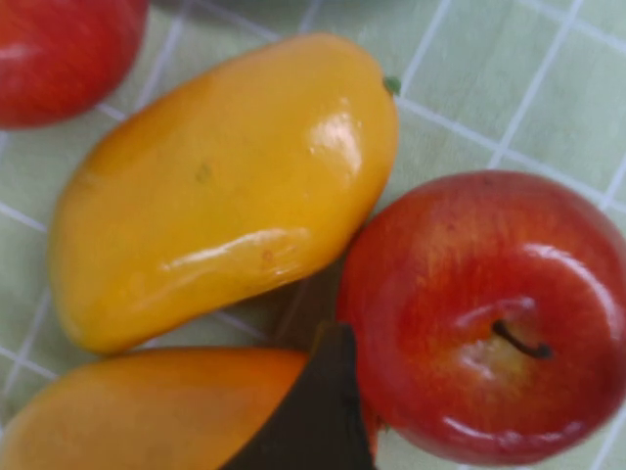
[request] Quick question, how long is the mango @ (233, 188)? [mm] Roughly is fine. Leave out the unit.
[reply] 110
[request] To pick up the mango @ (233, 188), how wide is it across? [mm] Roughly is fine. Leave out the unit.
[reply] 62
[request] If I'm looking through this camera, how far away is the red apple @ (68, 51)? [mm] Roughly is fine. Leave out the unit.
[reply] 159
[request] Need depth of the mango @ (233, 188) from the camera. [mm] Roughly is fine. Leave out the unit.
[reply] 154
